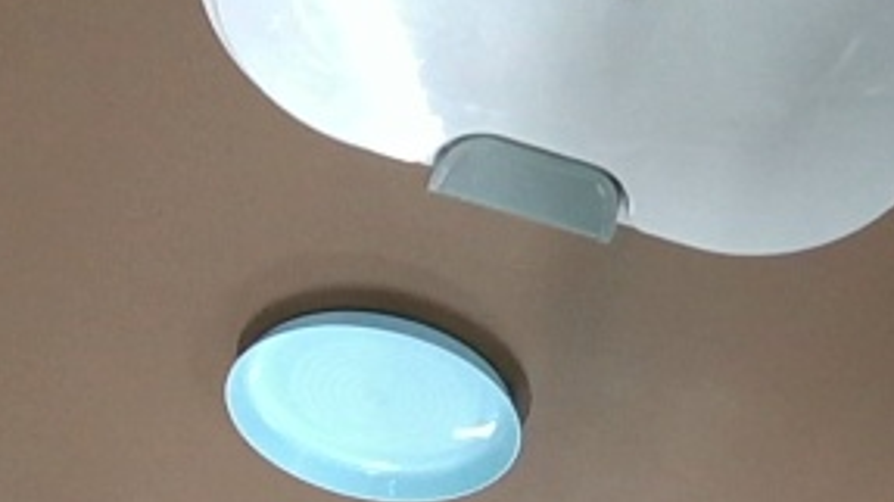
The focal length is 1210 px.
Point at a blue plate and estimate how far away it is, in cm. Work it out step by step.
Pixel: (369, 403)
Edges: (229, 377), (519, 436)
Size in the image = √((519 − 229)² + (436 − 377)²) = 296 px
Actual size ≈ 18.3 cm
Distance from the camera = focal length × actual size ÷ size in the image = 1210 × 18.3 ÷ 296 = 74.8 cm
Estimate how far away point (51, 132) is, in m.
0.623
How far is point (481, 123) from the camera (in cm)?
38.2
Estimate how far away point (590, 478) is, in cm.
80.4
